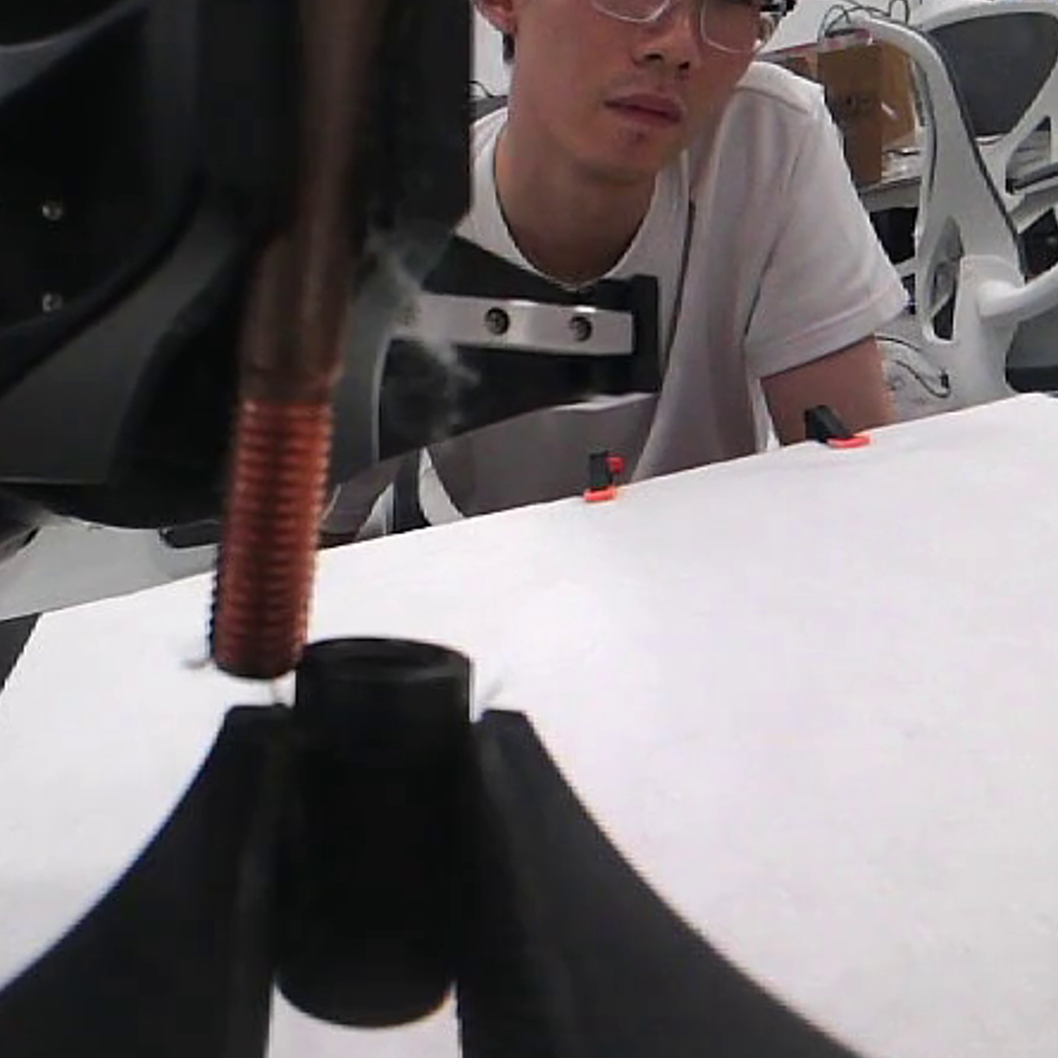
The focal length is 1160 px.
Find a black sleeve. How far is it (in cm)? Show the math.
Position in the image: (370, 823)
Endpoints: (361, 1028), (394, 639)
Size in the image = sqrt((394 - 361)^2 + (1028 - 639)^2) = 390 px
Physical size: about 3.4 cm
Distance from the camera = focal length * physical size / size in the image = 1160 * 3.4 / 390 = 10.1 cm
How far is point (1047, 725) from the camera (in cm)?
37.1
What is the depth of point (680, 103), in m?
0.579
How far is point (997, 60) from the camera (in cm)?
268.2
